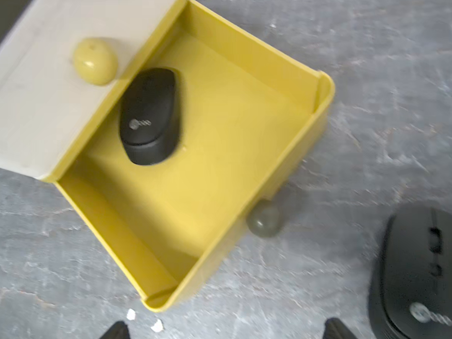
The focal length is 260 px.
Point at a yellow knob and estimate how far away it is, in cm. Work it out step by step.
Location: (94, 57)
Opposite edges: (77, 73), (112, 49)
Span in the image = sqrt((112 - 77)^2 + (73 - 49)^2) = 42 px
Physical span: about 2.7 cm
Distance from the camera = focal length * physical span / span in the image = 260 * 2.7 / 42 = 16.7 cm
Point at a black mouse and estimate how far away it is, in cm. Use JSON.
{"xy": [426, 291], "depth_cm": 16.1}
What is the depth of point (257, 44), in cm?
20.6
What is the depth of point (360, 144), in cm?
21.9
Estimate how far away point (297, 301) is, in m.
0.207
